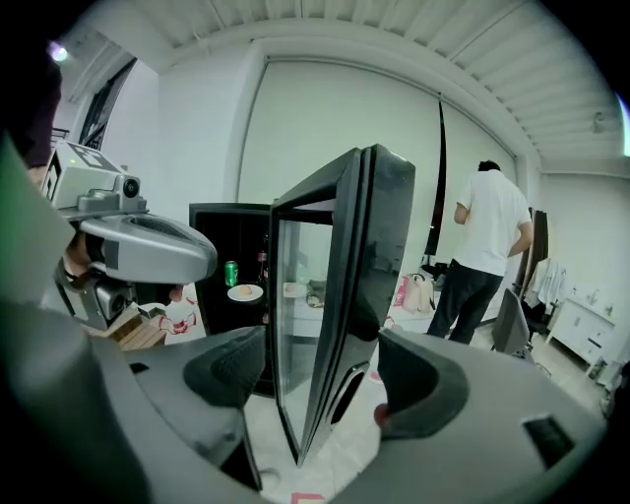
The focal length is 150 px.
distance from the green can @ (x=232, y=273) to the plate @ (x=243, y=292) - 11.6 centimetres
spatial distance the spot at (x=423, y=209) to the spot at (x=308, y=158) - 109.4 centimetres
the green can @ (x=232, y=273) z distance from camera - 65.6 centimetres
